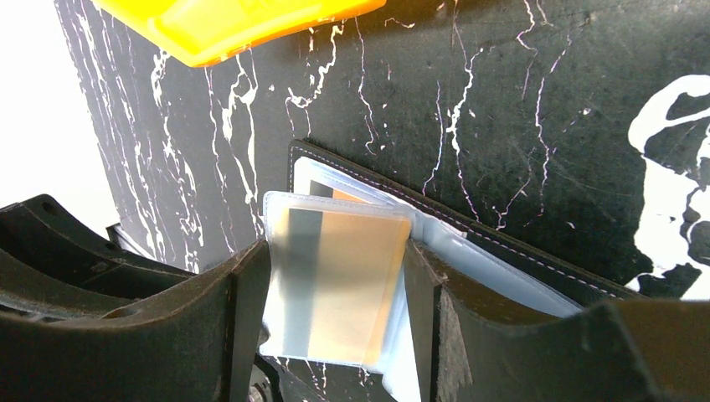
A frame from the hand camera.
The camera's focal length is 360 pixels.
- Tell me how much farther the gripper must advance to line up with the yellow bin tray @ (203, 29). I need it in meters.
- Counting only the direction the gripper points, the yellow bin tray @ (203, 29) is ahead of the jaw tips by 0.071 meters.
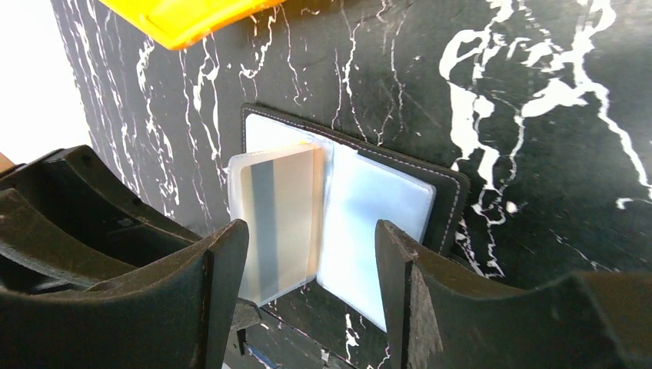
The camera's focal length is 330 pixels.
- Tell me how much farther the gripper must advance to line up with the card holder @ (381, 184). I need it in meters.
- Counting only the direction the gripper points, the card holder @ (381, 184) is ahead of the jaw tips by 0.025 meters.
